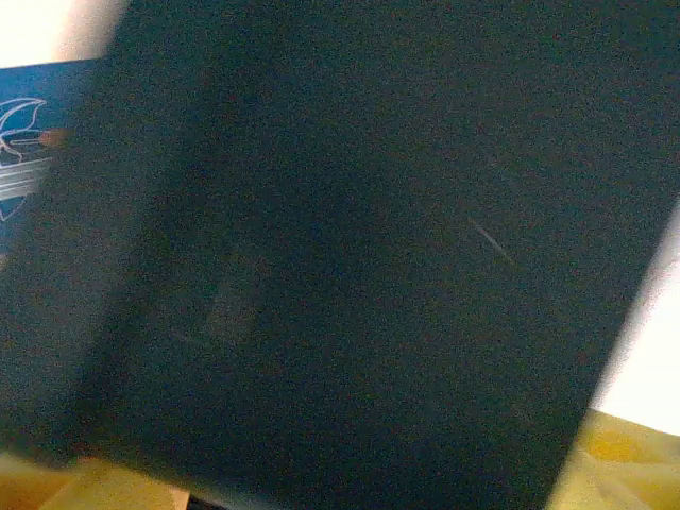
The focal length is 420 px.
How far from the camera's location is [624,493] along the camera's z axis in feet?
0.19

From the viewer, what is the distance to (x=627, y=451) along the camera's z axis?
6.9 cm

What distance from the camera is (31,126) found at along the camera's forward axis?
629 mm

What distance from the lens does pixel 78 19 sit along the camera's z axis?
510mm

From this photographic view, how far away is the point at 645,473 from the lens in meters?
0.06

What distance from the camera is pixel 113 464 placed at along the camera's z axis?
0.06 meters

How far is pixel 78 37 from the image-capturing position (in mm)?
530

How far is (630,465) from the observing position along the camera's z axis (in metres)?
0.06

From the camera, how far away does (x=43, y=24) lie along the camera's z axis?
1.660 ft
